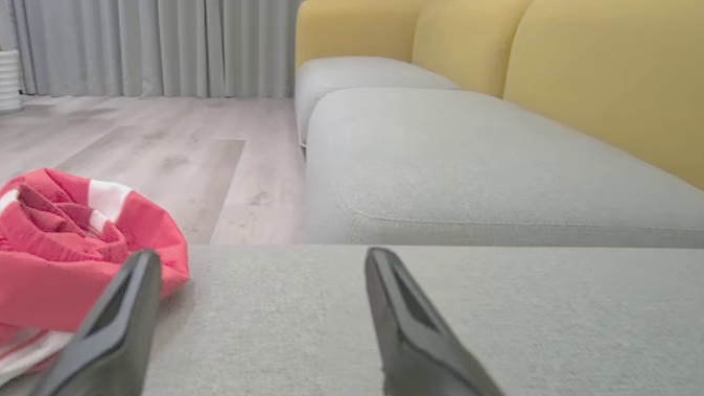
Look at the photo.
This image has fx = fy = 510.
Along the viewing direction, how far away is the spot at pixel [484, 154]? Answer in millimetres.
831 mm.
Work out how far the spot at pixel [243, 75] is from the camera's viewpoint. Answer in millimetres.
3682 mm or so.
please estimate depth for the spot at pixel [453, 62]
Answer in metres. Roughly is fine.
The depth is 2.16 m.
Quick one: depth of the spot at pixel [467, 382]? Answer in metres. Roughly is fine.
It's roughly 0.07 m from the lens.
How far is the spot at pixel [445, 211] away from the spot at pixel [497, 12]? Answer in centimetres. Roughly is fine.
I'd say 135 cm.
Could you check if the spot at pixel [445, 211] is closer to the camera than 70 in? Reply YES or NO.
YES.
